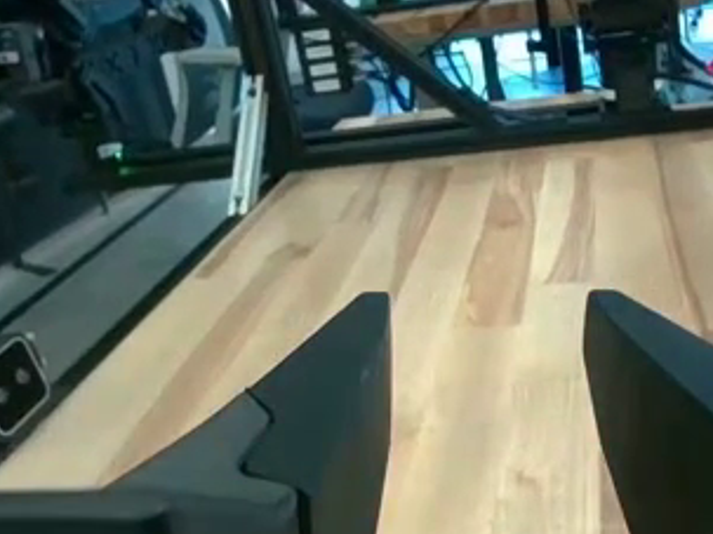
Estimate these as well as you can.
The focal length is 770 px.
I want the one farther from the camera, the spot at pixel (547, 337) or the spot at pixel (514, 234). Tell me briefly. It's the spot at pixel (514, 234).
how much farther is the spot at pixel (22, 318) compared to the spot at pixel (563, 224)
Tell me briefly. Something like 221.0 cm.
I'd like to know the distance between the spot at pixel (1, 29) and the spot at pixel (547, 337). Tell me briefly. My estimate is 57.7 cm.
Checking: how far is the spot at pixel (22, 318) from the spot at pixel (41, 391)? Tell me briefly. My estimate is 249.6 cm.
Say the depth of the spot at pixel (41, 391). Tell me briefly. Roughly 46.9 cm from the viewpoint.
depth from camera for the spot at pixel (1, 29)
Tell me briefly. 71.7 cm or so.
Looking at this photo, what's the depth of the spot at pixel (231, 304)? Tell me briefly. Approximately 56.6 cm.
